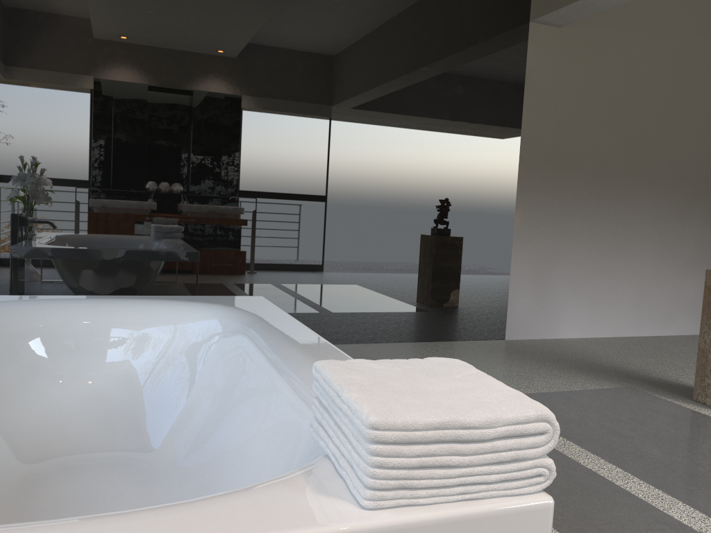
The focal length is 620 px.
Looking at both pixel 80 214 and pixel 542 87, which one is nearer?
pixel 80 214

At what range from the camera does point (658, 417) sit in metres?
2.93

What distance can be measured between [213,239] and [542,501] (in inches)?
123

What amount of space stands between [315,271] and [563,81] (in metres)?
2.34

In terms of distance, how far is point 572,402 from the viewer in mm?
3099

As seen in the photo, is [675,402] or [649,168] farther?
[649,168]

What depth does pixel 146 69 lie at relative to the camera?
3533mm

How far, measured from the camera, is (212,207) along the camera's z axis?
3.74 meters

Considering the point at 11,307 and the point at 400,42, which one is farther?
the point at 400,42

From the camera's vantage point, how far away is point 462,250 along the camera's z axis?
4.39m

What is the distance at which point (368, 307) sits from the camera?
4167 millimetres

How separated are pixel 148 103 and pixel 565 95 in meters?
2.96

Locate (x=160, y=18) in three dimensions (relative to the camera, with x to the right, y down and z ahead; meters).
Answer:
(-1.12, -1.39, 3.53)

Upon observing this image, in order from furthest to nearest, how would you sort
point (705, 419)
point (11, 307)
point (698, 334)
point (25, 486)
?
1. point (698, 334)
2. point (705, 419)
3. point (11, 307)
4. point (25, 486)

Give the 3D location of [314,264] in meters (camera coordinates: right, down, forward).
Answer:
(-0.27, 0.02, 4.00)

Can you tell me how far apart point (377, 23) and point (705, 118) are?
298cm

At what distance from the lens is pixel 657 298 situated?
5.09 meters

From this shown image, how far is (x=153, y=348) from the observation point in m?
2.33

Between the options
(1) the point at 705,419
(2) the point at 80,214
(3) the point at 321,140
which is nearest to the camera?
(1) the point at 705,419

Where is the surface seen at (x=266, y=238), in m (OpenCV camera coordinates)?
(-0.56, -0.14, 3.88)

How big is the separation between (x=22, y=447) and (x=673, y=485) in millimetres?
2207

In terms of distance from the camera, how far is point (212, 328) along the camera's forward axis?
90.4 inches

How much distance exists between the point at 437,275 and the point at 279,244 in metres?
1.16
